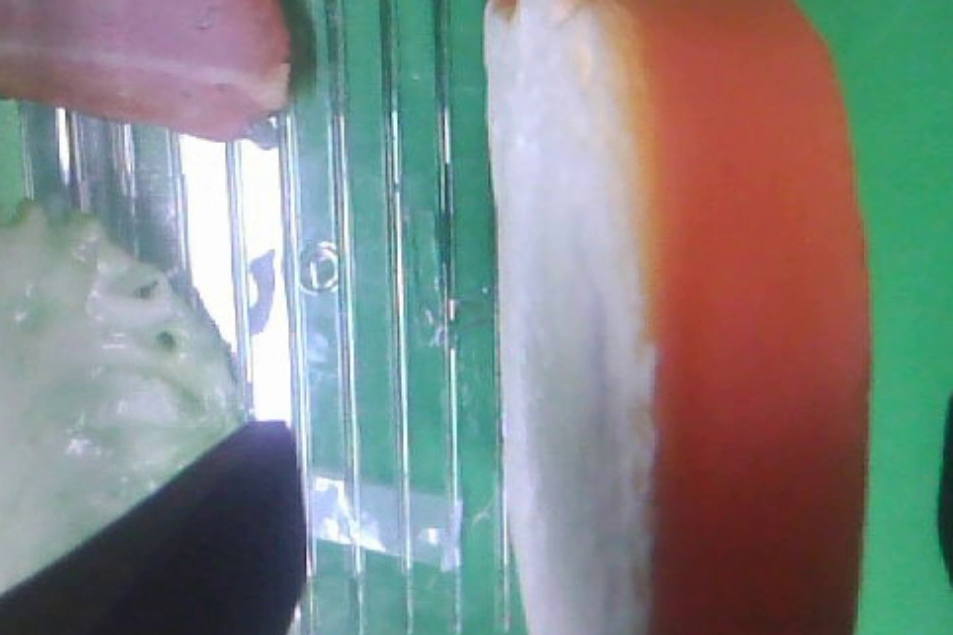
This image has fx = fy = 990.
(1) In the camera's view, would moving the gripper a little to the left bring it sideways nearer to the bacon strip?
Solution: Yes.
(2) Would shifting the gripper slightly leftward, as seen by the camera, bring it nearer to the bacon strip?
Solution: Yes.
